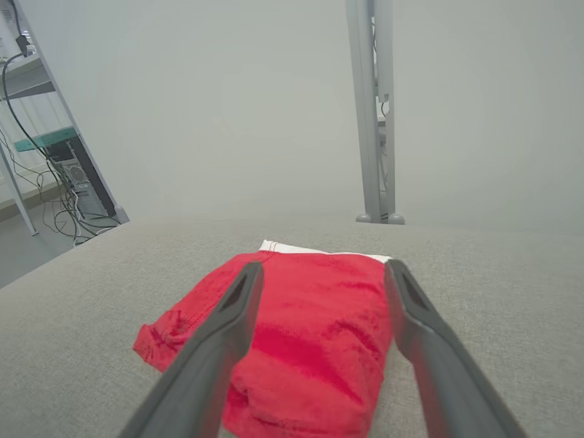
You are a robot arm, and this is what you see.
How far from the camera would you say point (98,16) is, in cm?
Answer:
81.2 centimetres.
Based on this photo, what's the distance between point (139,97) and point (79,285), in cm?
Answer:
64.3 centimetres.
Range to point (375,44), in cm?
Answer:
57.4 centimetres.
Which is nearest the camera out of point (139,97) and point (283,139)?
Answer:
Point (283,139).
